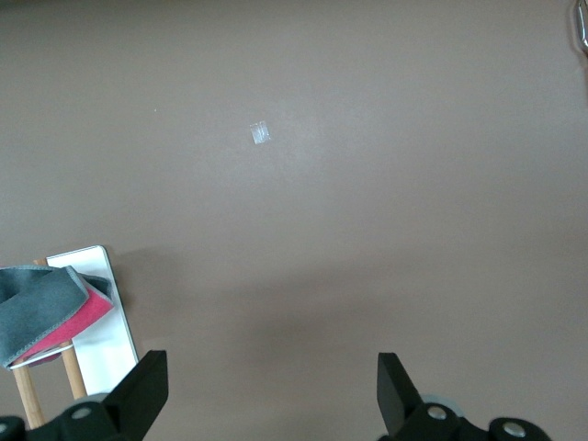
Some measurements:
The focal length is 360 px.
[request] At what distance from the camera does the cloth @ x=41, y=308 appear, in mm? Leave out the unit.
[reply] 430
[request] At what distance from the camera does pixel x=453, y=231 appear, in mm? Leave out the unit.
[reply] 549
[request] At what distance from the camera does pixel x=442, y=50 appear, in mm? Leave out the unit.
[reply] 526
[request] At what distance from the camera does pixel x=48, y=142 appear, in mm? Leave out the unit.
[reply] 536
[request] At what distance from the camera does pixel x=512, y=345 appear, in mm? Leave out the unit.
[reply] 564
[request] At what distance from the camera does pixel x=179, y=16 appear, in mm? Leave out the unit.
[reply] 521
